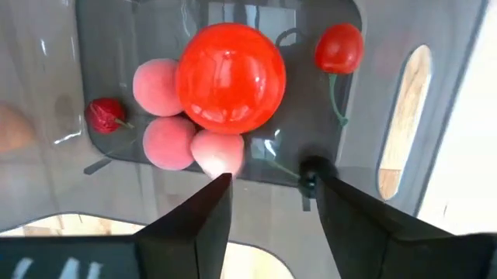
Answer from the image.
### the 3d offset from hand to the red ball @ <230, 73> in hand frame
[inches] Roughly is fine.
Expressed in the hand's own frame, the displacement to the red ball @ <230, 73> is 1 inch left, 2 inches up and 1 inch forward.

### Camera distance of the stem @ <342, 119>? [inches] Roughly is fine.
The stem @ <342, 119> is at a depth of 6 inches.

### What direction, left or right, puts the gripper in line with the stem @ <342, 119>?
The side of the gripper that the stem @ <342, 119> is on is the right.

